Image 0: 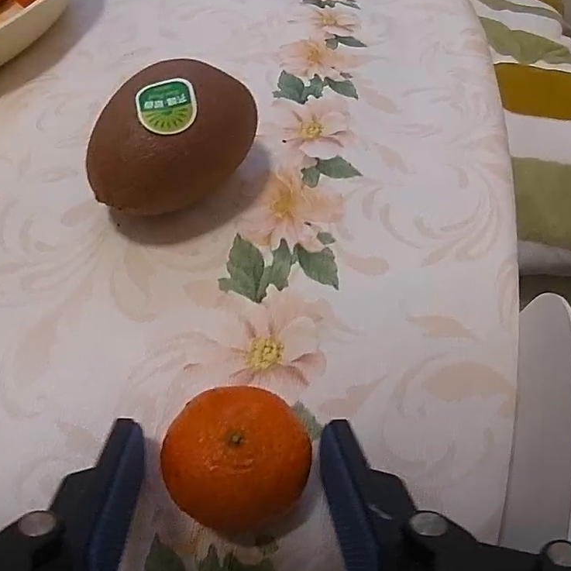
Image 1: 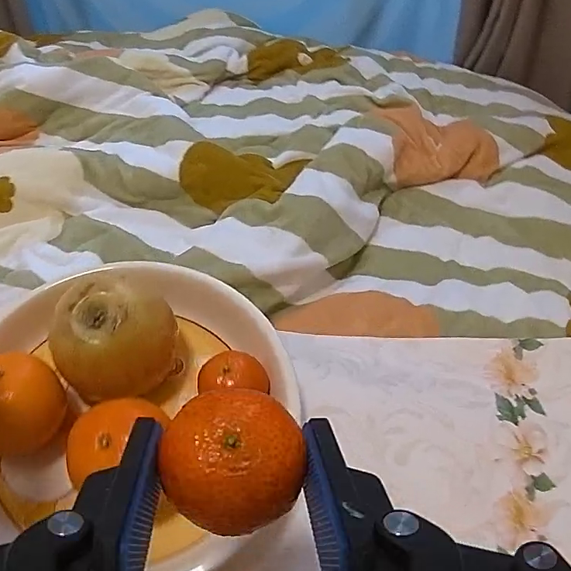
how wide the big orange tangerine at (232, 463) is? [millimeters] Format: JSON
{"result_mm": 32}
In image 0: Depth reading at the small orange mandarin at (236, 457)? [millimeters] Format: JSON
{"result_mm": 100}
